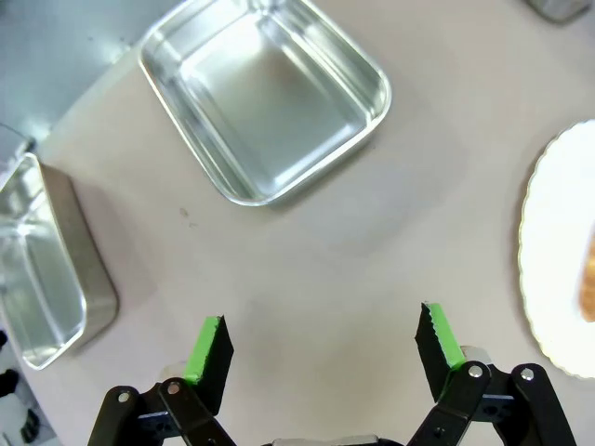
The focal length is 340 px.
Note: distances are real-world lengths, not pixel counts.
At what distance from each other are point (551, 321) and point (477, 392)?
0.191 metres

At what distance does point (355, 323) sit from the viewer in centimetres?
23.8

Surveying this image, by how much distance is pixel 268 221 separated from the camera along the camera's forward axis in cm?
25.5

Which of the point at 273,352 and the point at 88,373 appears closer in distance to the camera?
the point at 273,352

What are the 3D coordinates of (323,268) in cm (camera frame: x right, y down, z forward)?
(1.9, 3.0, 24.6)

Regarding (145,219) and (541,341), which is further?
(145,219)

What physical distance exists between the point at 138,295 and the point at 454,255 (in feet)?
0.857

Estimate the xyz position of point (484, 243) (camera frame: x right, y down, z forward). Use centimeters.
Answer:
(14.1, 1.2, 22.7)

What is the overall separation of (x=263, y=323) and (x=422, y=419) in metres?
0.149

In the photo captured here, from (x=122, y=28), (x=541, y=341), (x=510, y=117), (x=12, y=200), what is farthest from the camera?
(x=122, y=28)

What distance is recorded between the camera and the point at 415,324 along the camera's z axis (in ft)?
0.758

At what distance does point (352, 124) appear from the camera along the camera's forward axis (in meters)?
0.243

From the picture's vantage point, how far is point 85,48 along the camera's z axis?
136.9 centimetres

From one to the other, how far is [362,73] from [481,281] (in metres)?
0.174

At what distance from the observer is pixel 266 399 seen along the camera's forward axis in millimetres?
244

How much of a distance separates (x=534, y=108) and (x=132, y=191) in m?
0.361

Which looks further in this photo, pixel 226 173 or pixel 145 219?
pixel 145 219

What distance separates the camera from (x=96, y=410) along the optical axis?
0.884 feet

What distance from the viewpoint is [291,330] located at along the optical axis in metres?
0.246

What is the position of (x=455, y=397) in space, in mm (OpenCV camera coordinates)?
(44, 47, 79)

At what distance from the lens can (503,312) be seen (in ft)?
0.720

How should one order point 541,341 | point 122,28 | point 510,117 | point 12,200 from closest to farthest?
point 541,341 < point 510,117 < point 12,200 < point 122,28

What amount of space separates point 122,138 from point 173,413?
0.278 metres
